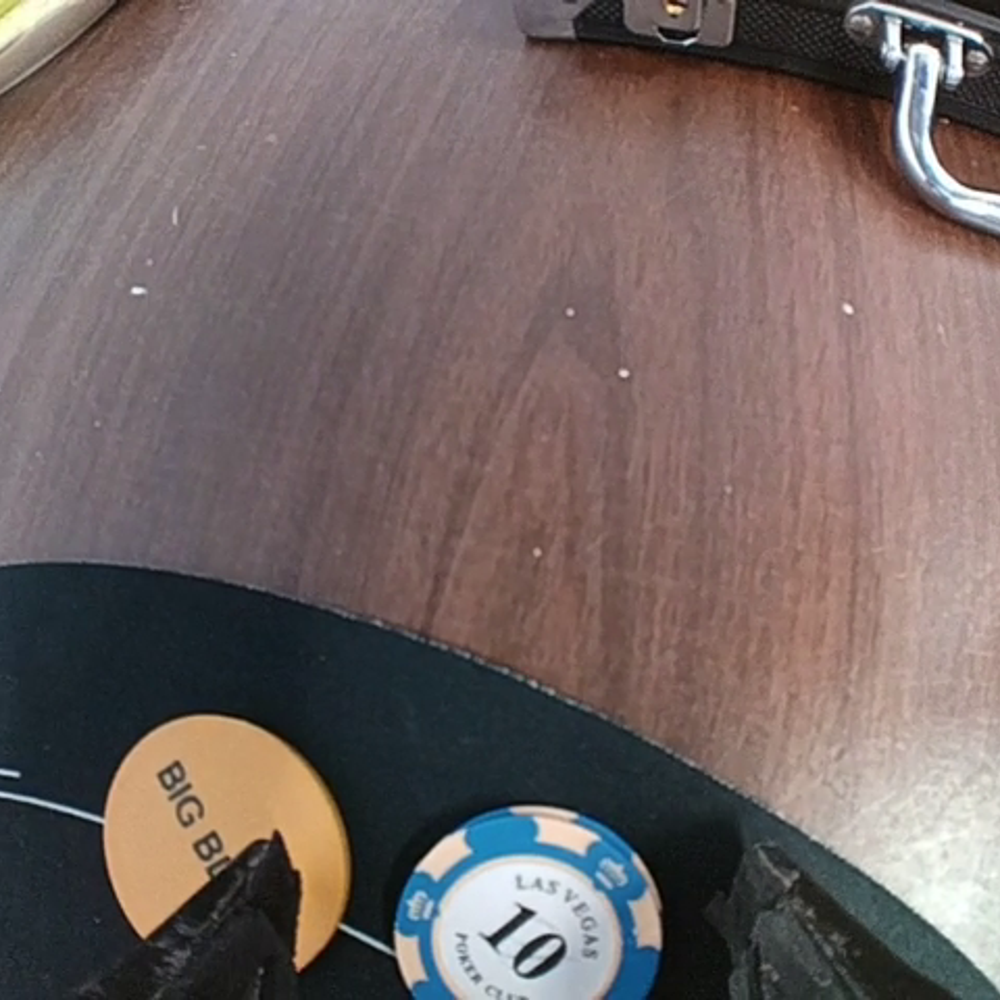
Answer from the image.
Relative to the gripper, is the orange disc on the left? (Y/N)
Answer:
Y
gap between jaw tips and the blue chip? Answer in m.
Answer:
Approx. 0.007 m
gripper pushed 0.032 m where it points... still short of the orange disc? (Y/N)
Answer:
N
